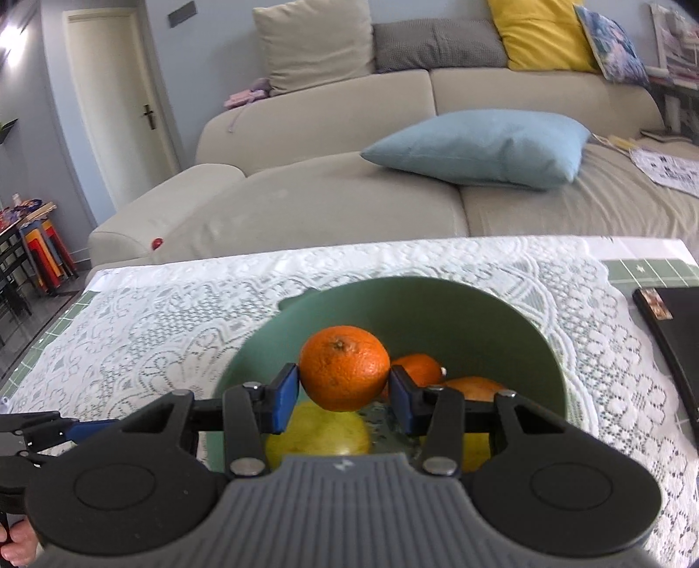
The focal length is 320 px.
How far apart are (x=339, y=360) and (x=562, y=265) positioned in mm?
341

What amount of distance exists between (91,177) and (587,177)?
265.9cm

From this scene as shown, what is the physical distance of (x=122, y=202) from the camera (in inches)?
81.39

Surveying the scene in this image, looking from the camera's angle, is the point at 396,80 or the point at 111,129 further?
the point at 111,129

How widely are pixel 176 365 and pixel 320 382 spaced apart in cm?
27.6

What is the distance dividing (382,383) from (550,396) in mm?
92

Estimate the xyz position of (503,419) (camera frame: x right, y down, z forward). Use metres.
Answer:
(0.040, 0.032, 0.072)

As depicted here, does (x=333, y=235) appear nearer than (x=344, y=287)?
No

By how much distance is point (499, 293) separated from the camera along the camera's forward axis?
0.321 metres

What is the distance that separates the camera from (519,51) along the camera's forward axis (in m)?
0.780

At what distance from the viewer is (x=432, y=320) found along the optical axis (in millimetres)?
230

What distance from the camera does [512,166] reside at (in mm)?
483

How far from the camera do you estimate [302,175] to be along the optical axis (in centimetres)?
80.3

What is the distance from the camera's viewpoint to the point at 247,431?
0.227ft

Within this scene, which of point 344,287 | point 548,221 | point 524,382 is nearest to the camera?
point 524,382

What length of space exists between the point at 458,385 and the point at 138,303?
517mm

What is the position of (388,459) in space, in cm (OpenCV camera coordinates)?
(0.8, 3.2, 5.7)

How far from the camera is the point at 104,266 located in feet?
2.444

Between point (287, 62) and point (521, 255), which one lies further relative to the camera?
point (287, 62)

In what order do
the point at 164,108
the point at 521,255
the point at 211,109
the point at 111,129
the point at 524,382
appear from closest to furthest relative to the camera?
the point at 524,382, the point at 521,255, the point at 211,109, the point at 111,129, the point at 164,108

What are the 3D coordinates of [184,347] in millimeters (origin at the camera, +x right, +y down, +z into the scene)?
(-192, 63, 357)

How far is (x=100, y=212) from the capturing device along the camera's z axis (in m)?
1.829

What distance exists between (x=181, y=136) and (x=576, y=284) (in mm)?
1741
